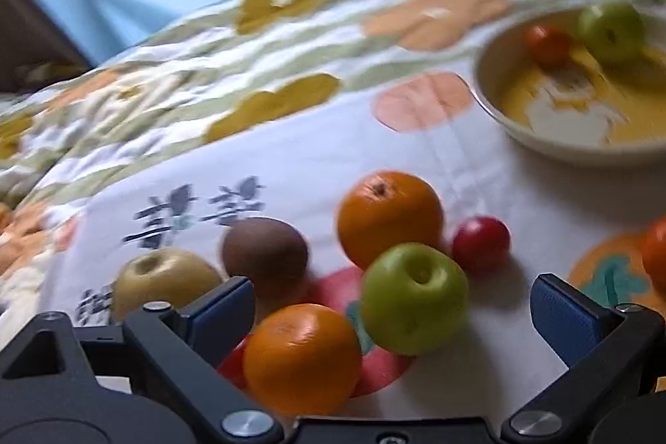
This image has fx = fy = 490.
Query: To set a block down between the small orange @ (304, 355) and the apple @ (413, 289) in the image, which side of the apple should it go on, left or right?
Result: left
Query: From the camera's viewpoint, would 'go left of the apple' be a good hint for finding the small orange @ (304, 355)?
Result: yes
